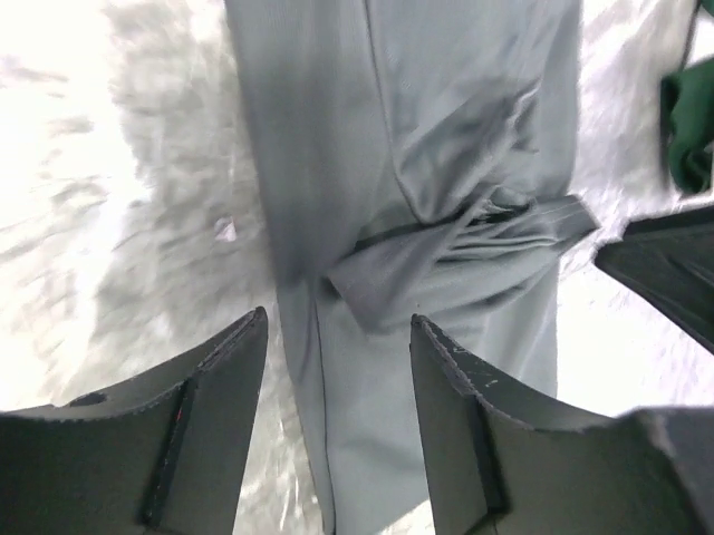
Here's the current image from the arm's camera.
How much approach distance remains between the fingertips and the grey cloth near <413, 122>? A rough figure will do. 12 cm
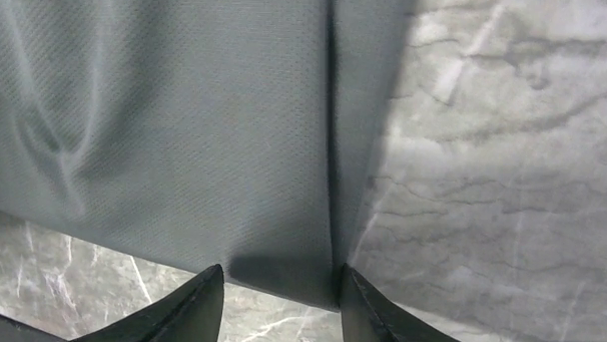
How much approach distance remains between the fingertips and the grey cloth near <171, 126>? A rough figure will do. 3 cm
